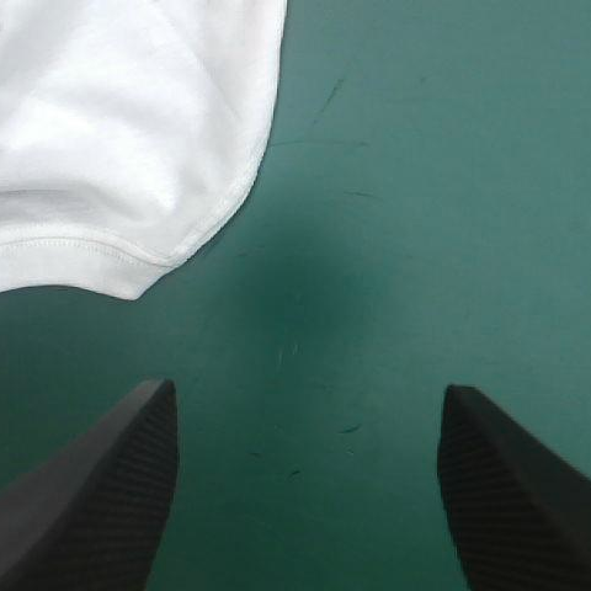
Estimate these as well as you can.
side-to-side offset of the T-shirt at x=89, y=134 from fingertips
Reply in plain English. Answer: With respect to the gripper tips, the lateral displacement of the T-shirt at x=89, y=134 is 9.0 cm left.
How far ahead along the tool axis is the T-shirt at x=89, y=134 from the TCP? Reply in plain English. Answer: Depth-wise, along the approach, the T-shirt at x=89, y=134 lies in front of the fingers by 15.2 cm.
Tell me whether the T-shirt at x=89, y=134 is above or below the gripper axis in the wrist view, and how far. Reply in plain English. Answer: In the gripper's frame, the T-shirt at x=89, y=134 sits relative to its pointing line, up or down, at 3.5 cm up.
